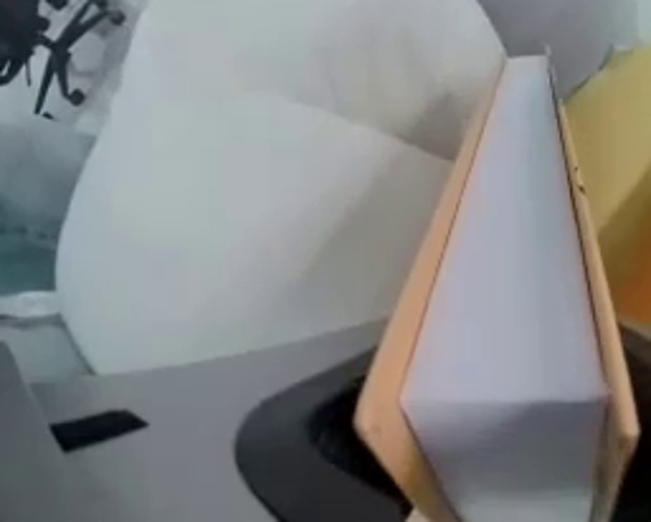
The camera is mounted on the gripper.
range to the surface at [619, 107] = 0.302 m
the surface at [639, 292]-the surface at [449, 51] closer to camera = the surface at [639, 292]
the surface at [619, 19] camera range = 0.291 m
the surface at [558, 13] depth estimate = 0.285 m
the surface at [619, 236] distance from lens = 0.300 m
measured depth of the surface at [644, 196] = 0.277 m
